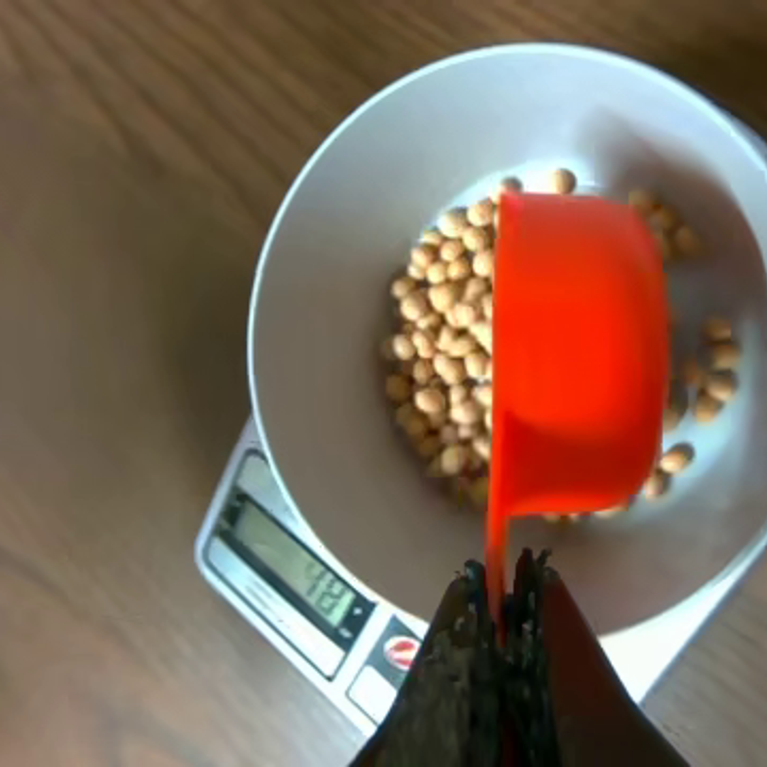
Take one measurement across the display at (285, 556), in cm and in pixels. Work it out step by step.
Actual span ≈ 5.1 cm
Edges: (241, 515), (345, 612)
Span in the image = sqrt((345 - 241)^2 + (612 - 515)^2) = 142 px
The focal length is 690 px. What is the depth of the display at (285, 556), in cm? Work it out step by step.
Depth = focal length * actual span / span in the image = 690 * 5.1 / 142 = 24.8 cm
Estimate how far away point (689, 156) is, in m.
0.14
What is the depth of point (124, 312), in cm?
28.4
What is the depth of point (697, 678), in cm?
20.8
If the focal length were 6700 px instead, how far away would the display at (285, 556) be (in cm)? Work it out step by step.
Depth = focal length * actual span / span in the image = 6700 * 5.1 / 142 = 240.6 cm
